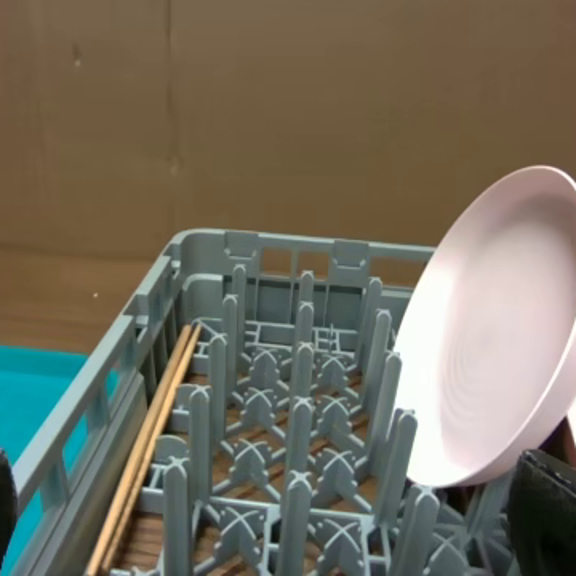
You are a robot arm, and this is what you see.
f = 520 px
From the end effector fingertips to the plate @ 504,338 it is 22.8cm.
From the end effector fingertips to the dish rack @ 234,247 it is 35.9cm.
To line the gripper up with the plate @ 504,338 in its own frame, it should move 13.2cm right and 7.1cm down.
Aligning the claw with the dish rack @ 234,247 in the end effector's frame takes 2.4cm left and 8.4cm down.
